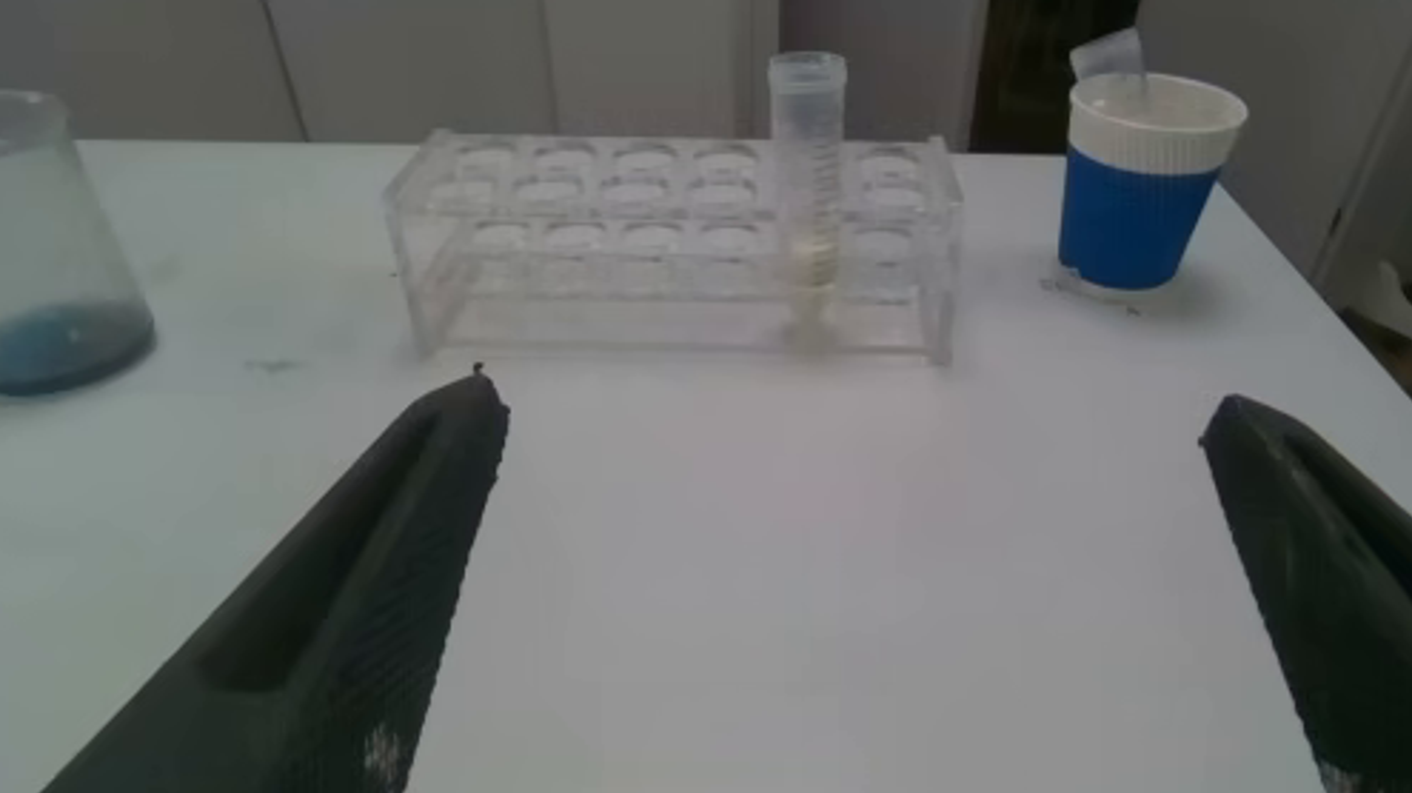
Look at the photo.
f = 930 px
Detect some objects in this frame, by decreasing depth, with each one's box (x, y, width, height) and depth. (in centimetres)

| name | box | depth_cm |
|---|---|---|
| blue paper cup | [1058, 74, 189, 223] | 40.6 |
| clear plastic tube rack | [385, 131, 576, 231] | 40.4 |
| clear plastic test tube | [767, 51, 80, 283] | 35.8 |

